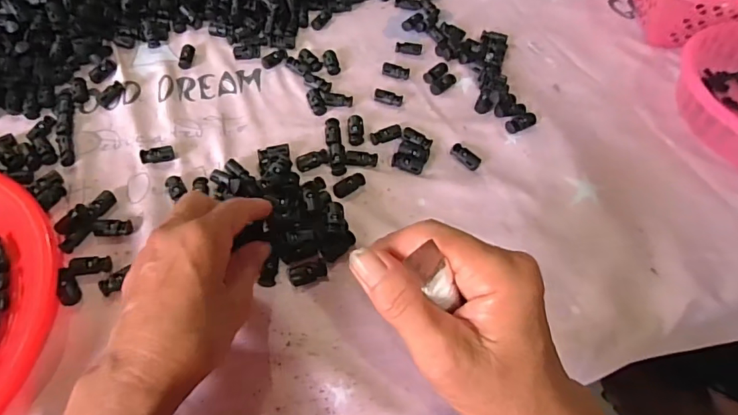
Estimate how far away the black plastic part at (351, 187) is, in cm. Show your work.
Edges: (334, 195), (363, 175)
Actual size ≈ 2.9 cm
Size in pixels = √((363 - 334)² + (195 - 175)²) = 35 px
Focal length ≈ 470 px
Distance = focal length · actual size / size in pixels = 470 · 2.9 / 35 = 38.9 cm
